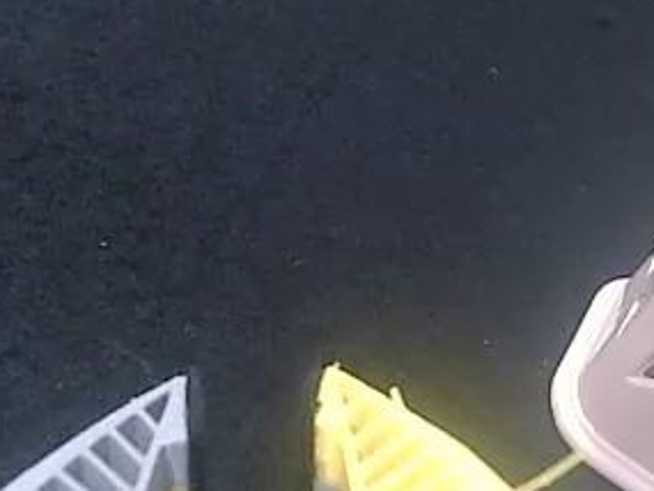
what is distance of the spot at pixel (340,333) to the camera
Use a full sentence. The depth of the spot at pixel (340,333) is 26 centimeters.
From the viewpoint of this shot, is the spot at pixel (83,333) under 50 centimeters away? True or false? True
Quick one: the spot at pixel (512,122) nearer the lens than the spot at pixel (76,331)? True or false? False
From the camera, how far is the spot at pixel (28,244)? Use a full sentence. The distance from the camera to the spot at pixel (28,244) comes out to 24 centimeters.
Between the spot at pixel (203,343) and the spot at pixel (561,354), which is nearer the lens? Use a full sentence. Between the spot at pixel (561,354) and the spot at pixel (203,343), the lens is nearest to the spot at pixel (203,343).
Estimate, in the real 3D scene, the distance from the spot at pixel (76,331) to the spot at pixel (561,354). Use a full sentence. The direct distance between the spot at pixel (76,331) and the spot at pixel (561,354) works out to 13 centimeters.
